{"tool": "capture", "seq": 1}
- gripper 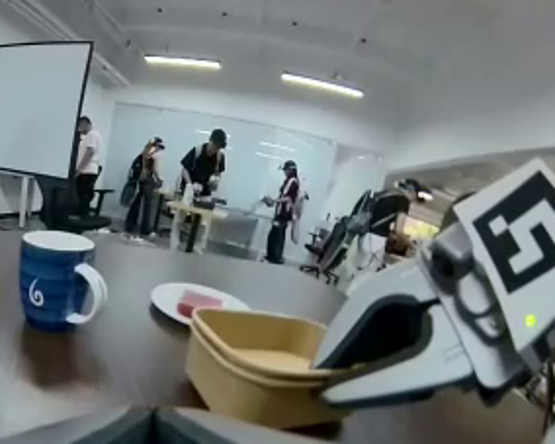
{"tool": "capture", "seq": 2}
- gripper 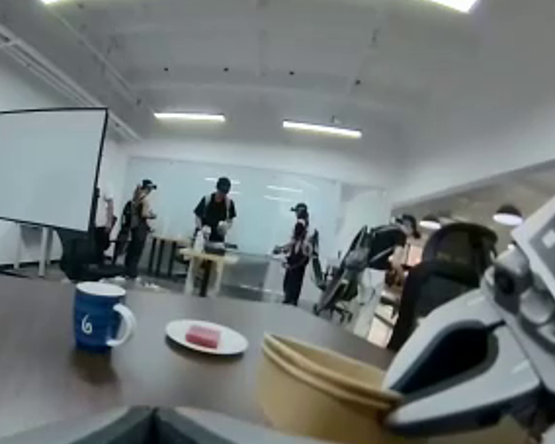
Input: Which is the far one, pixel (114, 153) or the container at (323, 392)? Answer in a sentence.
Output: The more distant is pixel (114, 153).
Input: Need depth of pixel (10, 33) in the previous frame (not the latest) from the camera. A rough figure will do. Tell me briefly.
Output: 2.7 metres.
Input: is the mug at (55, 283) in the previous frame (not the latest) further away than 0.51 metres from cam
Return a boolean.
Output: False
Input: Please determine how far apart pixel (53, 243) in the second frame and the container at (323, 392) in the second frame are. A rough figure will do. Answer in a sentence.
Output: That's roughly 4.7 metres.
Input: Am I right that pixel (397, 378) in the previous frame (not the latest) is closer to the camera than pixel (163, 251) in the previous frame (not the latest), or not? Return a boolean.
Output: True
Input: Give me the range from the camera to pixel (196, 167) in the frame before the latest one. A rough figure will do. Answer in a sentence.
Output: It's roughly 3.8 metres from the lens.
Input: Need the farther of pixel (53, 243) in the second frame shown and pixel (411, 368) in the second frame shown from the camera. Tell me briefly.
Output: Pixel (53, 243) in the second frame shown.
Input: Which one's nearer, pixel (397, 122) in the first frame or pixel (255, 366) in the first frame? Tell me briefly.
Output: Looks like pixel (255, 366) in the first frame.
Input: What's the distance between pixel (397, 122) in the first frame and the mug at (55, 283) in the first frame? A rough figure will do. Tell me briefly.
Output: ~6.6 metres
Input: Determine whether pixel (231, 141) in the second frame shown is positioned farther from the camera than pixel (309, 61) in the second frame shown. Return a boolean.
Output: True
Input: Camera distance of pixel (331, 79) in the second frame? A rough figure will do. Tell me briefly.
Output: Close to 5.1 metres.
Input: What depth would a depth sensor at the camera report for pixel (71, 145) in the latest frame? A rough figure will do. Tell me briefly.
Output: Around 1.8 metres.
